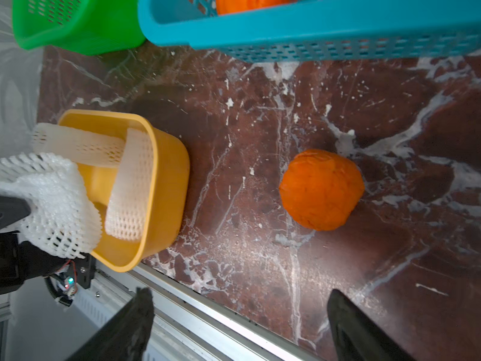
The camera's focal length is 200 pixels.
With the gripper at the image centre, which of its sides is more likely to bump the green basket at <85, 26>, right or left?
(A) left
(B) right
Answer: (A)
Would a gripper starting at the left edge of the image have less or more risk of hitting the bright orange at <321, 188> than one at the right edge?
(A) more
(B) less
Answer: (B)
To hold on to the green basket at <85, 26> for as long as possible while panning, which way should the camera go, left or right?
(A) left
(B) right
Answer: (A)
